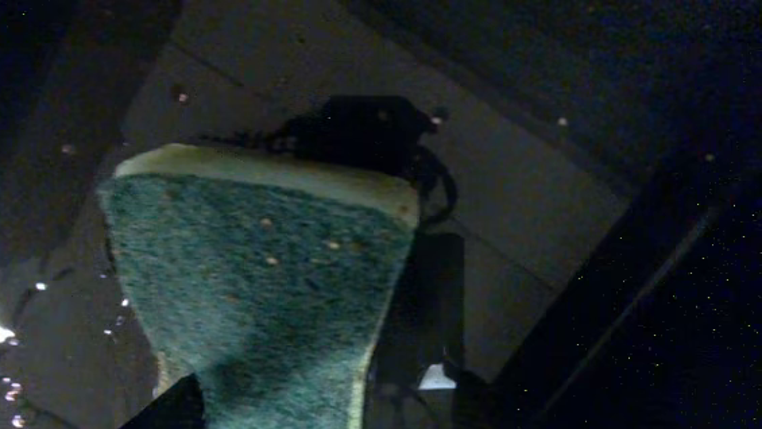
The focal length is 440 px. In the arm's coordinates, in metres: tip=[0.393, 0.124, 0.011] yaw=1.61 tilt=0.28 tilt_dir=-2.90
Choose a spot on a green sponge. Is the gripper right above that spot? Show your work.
Green sponge: pixel (263, 240)
Spot straight below the gripper: (326, 398)
Gap right in the picture ~ -0.011 m
Gap up in the picture ~ 0.037 m
Picture right, in the arm's axes = (cos(yaw), sin(yaw)) = (cos(1.61), sin(1.61)) = (-0.039, 0.999)
Picture up, in the arm's axes = (-sin(yaw), cos(yaw)) = (-0.999, -0.039)
Move = gap right * picture right + gap up * picture up = -0.011 * (-0.039, 0.999) + 0.037 * (-0.999, -0.039) = (-0.037, -0.012) m
Goal = tip + move = (0.393, 0.124) + (-0.037, -0.012) = (0.356, 0.112) m
Length of the move = sqrt((-0.037)**2 + (-0.012)**2) = 0.039 m
Lined up (within 0.02 m)? 0.039 >= 0.02, so no
